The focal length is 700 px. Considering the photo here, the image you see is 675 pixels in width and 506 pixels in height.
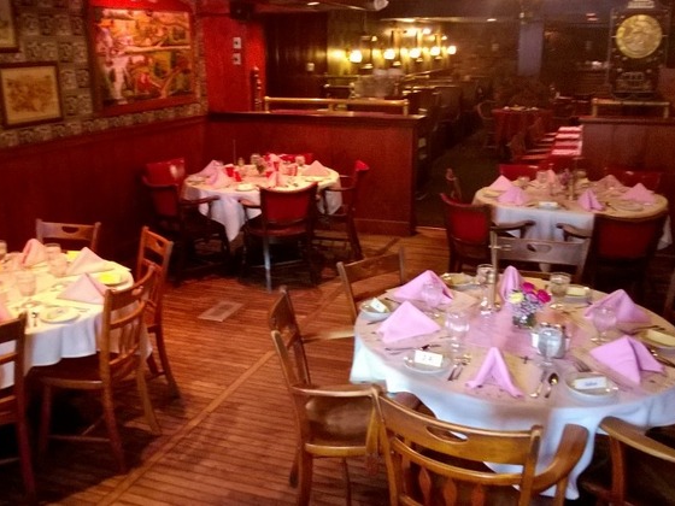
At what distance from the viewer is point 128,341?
144 inches

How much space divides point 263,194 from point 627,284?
3.07 m

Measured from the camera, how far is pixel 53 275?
13.0 feet

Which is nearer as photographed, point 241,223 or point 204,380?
point 204,380

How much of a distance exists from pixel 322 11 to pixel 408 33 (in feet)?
21.7

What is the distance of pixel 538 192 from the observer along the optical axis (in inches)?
234

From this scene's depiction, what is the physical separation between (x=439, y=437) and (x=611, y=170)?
536 centimetres

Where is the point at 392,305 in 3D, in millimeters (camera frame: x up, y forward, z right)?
(-253, 3397, 264)

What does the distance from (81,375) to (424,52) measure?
17267 mm

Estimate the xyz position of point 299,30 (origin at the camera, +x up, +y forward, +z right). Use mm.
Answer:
(3950, 12499, -676)

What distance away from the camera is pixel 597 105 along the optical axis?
24.8ft

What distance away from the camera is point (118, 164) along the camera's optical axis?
700 cm

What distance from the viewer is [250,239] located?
6902 mm

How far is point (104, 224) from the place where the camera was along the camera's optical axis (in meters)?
6.88

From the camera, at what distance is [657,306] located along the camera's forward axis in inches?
228

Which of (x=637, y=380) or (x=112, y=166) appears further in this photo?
(x=112, y=166)

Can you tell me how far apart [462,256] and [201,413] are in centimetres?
236

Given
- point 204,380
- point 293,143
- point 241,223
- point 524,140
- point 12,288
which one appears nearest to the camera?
point 12,288

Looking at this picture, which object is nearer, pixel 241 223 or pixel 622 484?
pixel 622 484

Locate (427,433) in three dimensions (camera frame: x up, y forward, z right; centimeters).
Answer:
(-56, 218, 28)

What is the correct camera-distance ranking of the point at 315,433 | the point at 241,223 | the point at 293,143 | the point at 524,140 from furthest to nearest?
the point at 524,140, the point at 293,143, the point at 241,223, the point at 315,433

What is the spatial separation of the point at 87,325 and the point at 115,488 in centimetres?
83

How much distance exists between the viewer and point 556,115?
15812 millimetres
